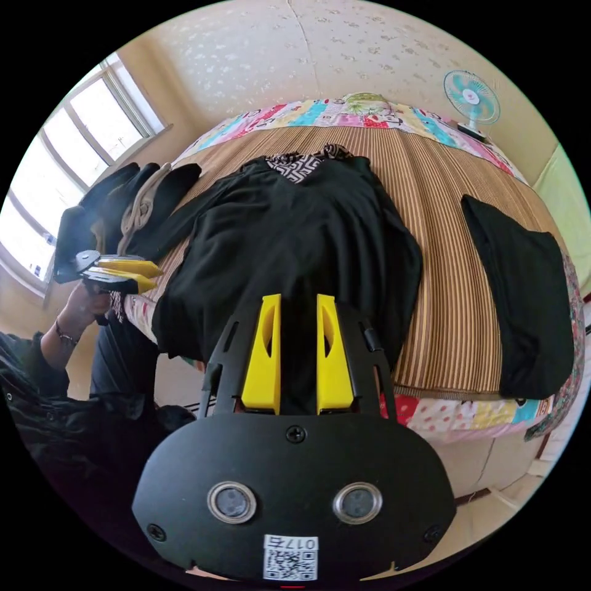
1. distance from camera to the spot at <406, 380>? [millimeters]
I'd say 154 mm.
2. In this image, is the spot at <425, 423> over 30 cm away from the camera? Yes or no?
no
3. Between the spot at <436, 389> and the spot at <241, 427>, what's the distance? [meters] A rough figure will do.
Best guess: 0.21 m.
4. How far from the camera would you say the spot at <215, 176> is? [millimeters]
Close to 420 mm.
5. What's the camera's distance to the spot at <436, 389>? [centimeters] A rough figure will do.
It's roughly 14 cm from the lens.
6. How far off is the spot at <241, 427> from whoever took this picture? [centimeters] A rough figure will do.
Its depth is about 4 cm.
